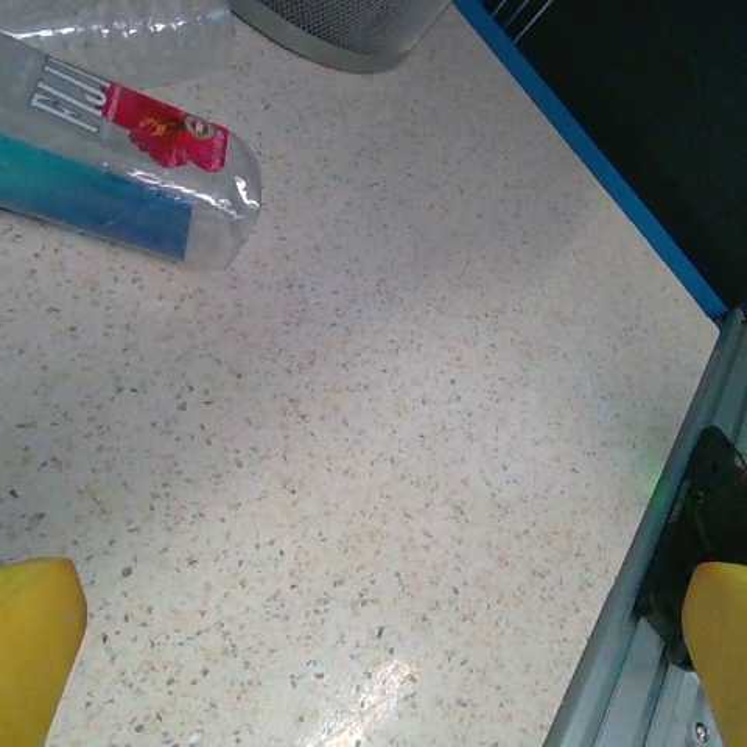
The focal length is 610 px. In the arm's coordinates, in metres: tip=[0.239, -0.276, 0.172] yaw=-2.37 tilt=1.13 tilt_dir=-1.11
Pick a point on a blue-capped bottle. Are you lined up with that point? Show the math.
Blue-capped bottle: pixel (22, 131)
Where the gripper would land, going straight down: (135, 676)
Error right in the image ≈ -0.091 m
Error up in the image ≈ 0.171 m
Image right, in the arm's axes = (cos(yaw), sin(yaw)) = (cos(-2.37), sin(-2.37)) = (-0.717, -0.697)
Image up, in the arm's axes = (-sin(yaw), cos(yaw)) = (0.697, -0.717)
Move = error right × image right + error up × image up = -0.091 × (-0.717, -0.697) + 0.171 × (0.697, -0.717) = (0.184, -0.059) m
Goal = tip + move = (0.239, -0.276) + (0.184, -0.059) = (0.423, -0.335) m
Length of the move = √(0.184² + (-0.059)²) = 0.193 m
Lined up (within 0.02 m)? 0.193 ≥ 0.02, so no
